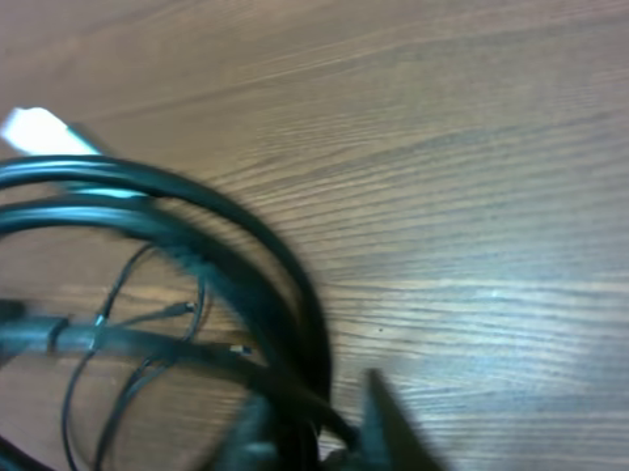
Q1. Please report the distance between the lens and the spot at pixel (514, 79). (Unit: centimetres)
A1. Looks like 33 cm.

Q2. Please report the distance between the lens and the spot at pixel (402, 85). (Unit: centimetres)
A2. Looks like 37 cm.

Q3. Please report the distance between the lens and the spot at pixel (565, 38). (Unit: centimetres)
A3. Looks like 32 cm.

